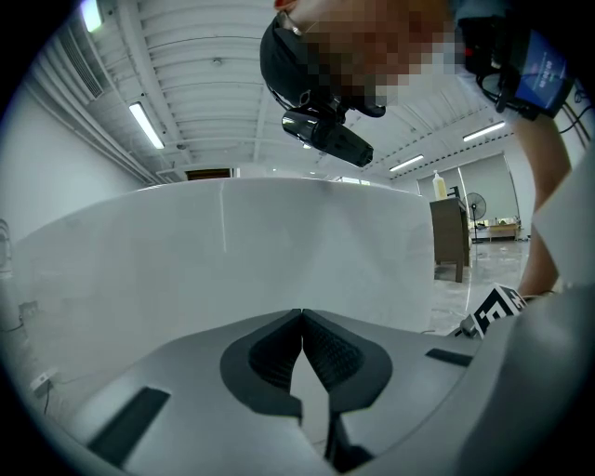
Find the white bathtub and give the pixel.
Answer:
(232, 250)

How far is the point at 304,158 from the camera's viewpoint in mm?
3778

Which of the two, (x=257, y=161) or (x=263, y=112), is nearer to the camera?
(x=263, y=112)

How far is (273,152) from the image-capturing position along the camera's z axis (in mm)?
3321

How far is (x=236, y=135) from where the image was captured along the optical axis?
97.46 inches

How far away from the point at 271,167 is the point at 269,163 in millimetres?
144

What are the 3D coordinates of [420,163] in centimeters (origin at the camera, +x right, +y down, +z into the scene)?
(441.0, -281.2, 383.8)

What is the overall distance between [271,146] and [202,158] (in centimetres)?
179.9

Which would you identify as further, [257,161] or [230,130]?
[257,161]

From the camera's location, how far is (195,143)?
2371 millimetres

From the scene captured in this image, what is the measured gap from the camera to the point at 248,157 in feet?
10.778

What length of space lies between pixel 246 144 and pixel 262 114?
44.73 inches

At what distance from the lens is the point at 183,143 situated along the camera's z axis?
2179 millimetres

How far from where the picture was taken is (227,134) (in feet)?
7.785

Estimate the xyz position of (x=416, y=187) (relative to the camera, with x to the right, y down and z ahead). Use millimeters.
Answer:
(4616, -2075, 4444)

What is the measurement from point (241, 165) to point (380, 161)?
168.35 inches

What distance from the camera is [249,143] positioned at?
9.302 feet
